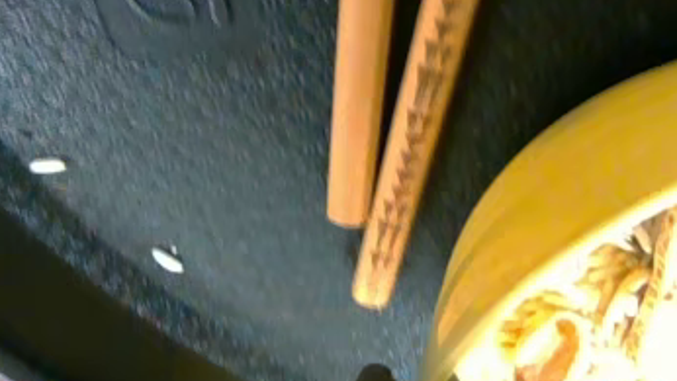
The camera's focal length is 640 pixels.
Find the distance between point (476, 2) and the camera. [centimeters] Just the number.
9.2
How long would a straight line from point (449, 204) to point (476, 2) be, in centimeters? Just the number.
3.9
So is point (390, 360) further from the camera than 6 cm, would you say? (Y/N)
Y
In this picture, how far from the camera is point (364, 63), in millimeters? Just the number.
98
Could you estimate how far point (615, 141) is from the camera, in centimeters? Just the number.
8.0
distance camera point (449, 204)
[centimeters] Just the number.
11.6
